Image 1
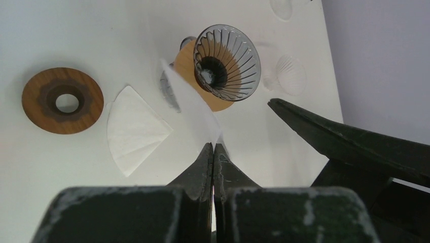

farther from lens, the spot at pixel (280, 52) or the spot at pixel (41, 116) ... The spot at pixel (280, 52).
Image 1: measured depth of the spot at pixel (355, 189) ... 15.2 cm.
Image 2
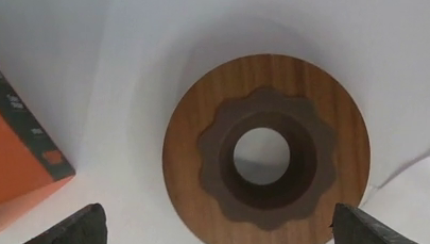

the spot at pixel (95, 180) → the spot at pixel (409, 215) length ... 17.1 cm.
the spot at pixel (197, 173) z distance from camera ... 21.7 cm.
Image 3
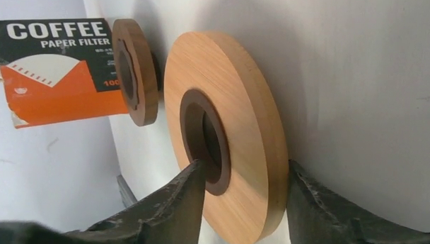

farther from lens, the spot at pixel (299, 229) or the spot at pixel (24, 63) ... The spot at pixel (24, 63).
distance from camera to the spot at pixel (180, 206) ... 9.4 cm.
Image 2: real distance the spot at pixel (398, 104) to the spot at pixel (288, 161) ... 6.7 cm.
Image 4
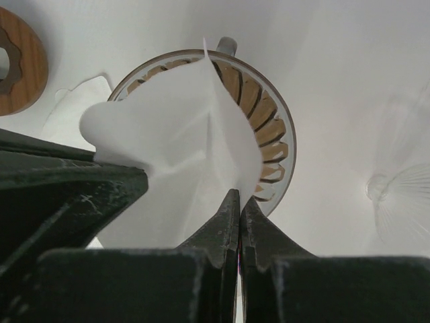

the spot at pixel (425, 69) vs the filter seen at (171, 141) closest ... The filter seen at (171, 141).
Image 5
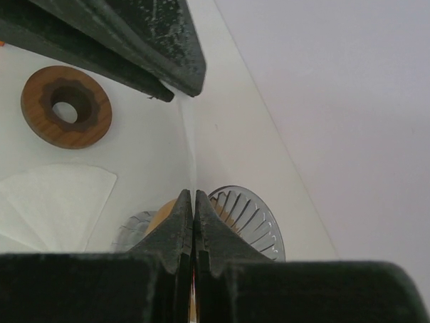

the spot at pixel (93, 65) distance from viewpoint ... 9.4 cm.
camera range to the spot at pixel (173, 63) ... 9.3 cm.
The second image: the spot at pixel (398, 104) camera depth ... 24.3 cm.
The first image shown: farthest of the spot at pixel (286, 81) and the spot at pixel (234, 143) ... The spot at pixel (286, 81).
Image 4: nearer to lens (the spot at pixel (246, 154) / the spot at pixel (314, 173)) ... The spot at pixel (246, 154).
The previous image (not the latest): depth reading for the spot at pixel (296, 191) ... 34.1 cm.
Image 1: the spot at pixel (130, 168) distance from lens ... 37.5 cm.
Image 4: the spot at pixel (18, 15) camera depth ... 29.4 cm.
